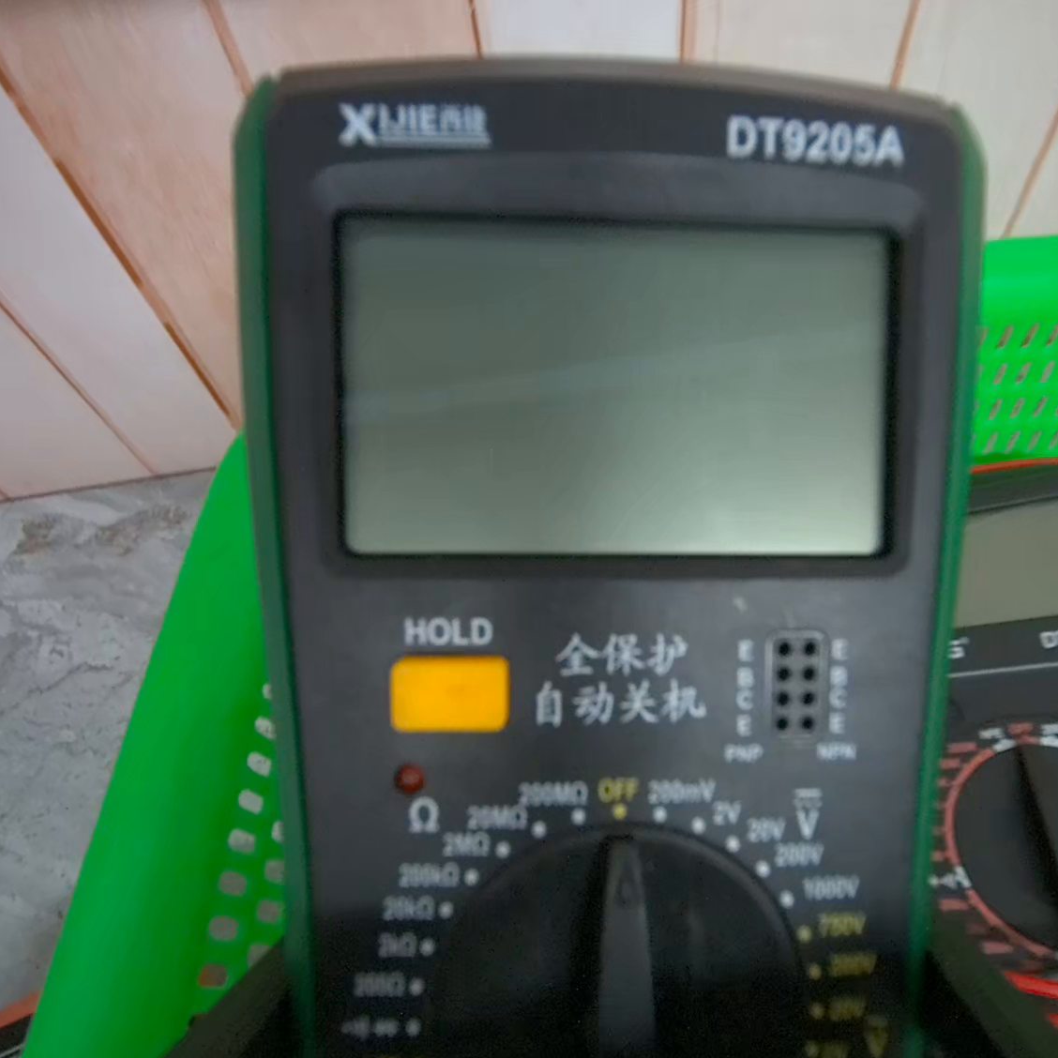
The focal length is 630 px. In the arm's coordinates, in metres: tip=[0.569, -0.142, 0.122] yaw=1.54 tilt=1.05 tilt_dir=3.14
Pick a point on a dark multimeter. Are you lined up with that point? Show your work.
Dark multimeter: pixel (610, 585)
Going straight down, the gripper lands at: (614, 933)
Offset right in the picture: about 0.002 m
Offset up in the picture: about 0.026 m
Picture right, in the arm's axes = (cos(yaw), sin(yaw)) = (cos(1.54), sin(1.54)) = (0.031, 1.000)
Picture up, in the arm's axes = (-sin(yaw), cos(yaw)) = (-1.000, 0.031)
Move = offset right * picture right + offset up * picture up = 0.002 * (0.031, 1.000) + 0.026 * (-1.000, 0.031) = (-0.026, 0.003) m
Goal = tip + move = (0.569, -0.142) + (-0.026, 0.003) = (0.543, -0.139) m
Distance to move = sqrt((-0.026)^2 + 0.003^2) = 0.026 m
Lined up (within 0.02 m)? 0.026 >= 0.02, so no
